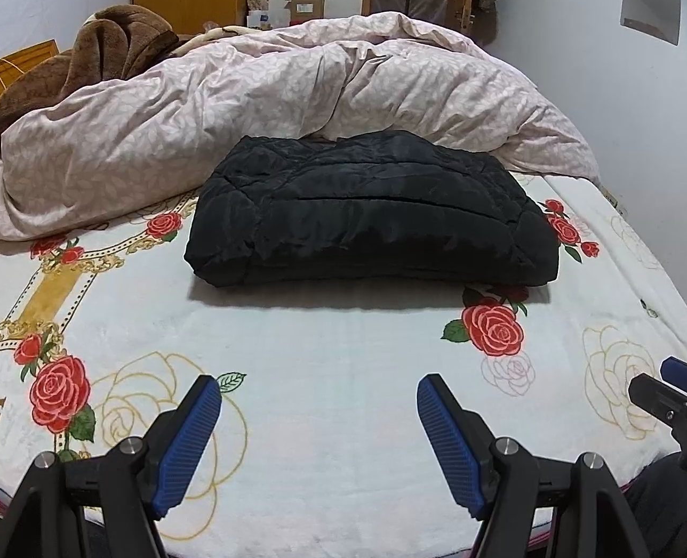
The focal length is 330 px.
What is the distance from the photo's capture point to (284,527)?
8.22 inches

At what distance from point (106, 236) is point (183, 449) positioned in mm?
513

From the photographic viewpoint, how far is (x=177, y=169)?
1.563ft

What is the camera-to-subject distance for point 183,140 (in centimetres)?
45.3

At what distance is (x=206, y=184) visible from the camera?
40.8 centimetres

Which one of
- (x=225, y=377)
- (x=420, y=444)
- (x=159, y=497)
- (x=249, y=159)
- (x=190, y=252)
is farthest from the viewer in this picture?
(x=249, y=159)

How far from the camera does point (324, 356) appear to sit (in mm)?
335

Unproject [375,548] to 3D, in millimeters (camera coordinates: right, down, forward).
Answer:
(33, 224, 204)

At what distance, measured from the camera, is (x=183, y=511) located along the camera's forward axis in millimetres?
200

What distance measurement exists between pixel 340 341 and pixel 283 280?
0.11 m

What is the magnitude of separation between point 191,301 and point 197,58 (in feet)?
1.59

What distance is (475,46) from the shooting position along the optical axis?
2.692 feet

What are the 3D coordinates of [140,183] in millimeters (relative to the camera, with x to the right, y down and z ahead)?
(-329, -162, 446)

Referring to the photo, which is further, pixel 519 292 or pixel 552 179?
pixel 552 179

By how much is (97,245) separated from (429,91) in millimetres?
708

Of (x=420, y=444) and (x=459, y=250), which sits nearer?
(x=420, y=444)

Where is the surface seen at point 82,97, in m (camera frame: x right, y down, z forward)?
(-0.405, -0.300, 0.337)

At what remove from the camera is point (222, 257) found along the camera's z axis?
0.34 meters

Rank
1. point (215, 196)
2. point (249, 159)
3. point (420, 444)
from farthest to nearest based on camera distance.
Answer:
1. point (249, 159)
2. point (215, 196)
3. point (420, 444)

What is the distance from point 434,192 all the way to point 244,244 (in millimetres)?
230

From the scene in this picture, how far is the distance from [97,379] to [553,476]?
0.39m

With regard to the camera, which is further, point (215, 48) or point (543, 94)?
point (543, 94)

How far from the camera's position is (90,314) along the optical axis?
32.8 centimetres
